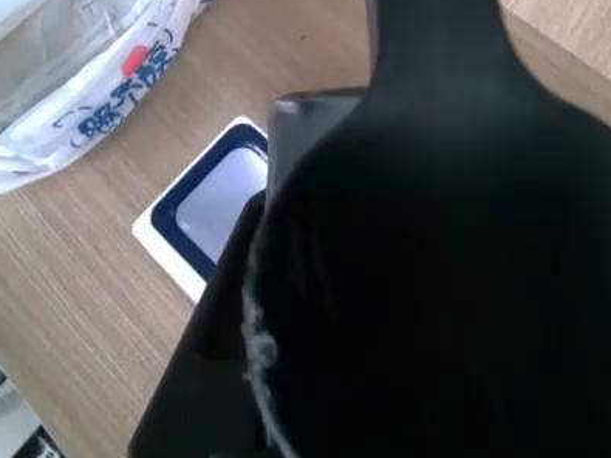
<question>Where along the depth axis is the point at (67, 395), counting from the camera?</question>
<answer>The point at (67, 395) sits about 13.5 inches away.</answer>
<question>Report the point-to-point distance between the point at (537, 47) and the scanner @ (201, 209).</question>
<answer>Somewhere around 11.5 inches.</answer>
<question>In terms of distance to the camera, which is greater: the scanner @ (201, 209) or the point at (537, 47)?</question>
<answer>The point at (537, 47), I'd say.</answer>
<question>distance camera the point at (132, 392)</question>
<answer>Depth: 13.4 inches.</answer>
